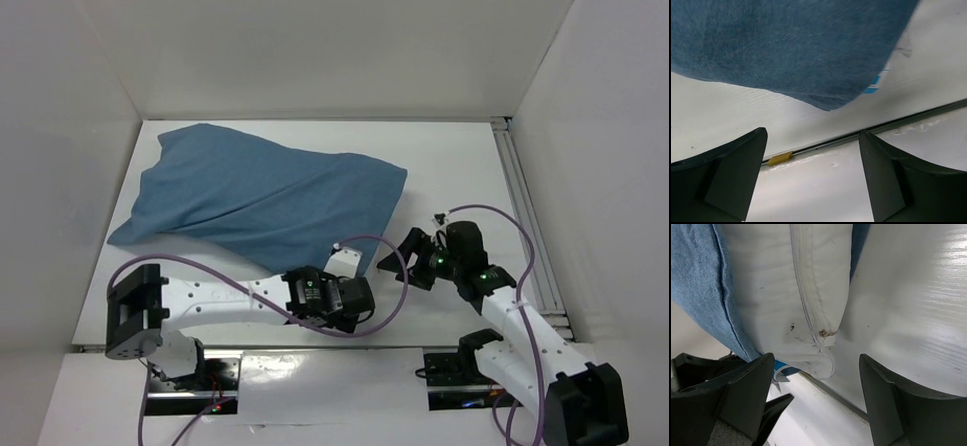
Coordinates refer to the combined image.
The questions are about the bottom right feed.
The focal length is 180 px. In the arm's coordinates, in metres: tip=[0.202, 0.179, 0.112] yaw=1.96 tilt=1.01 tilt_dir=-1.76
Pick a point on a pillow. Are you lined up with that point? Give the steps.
Pillow: pixel (763, 293)
Spot straight below the gripper: (884, 332)
Offset right in the picture ≈ -0.038 m
Offset up in the picture ≈ 0.049 m
Picture right, in the arm's axes = (cos(yaw), sin(yaw)) = (cos(1.96), sin(1.96)) = (-0.379, 0.925)
Picture up, in the arm's axes = (-sin(yaw), cos(yaw)) = (-0.925, -0.379)
Move = offset right × picture right + offset up × picture up = -0.038 × (-0.379, 0.925) + 0.049 × (-0.925, -0.379) = (-0.031, -0.054) m
Goal = tip + move = (0.202, 0.179) + (-0.031, -0.054) = (0.171, 0.125) m
Distance to move = √((-0.031)² + (-0.054)²) = 0.062 m
Lined up (within 0.02 m)? 0.062 ≥ 0.02, so no
